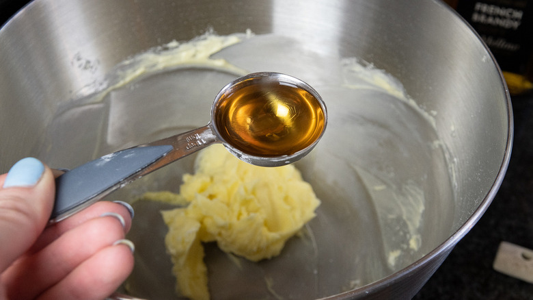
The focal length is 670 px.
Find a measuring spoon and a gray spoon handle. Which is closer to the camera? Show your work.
Measuring spoon: pixel (234, 123), depth ~ 29.4 cm
Gray spoon handle: pixel (122, 170), depth ~ 25.0 cm
Depths: 25.0 < 29.4
Closer: gray spoon handle
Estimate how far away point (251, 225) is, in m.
0.33
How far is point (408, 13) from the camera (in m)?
0.33
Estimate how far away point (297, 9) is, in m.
0.36
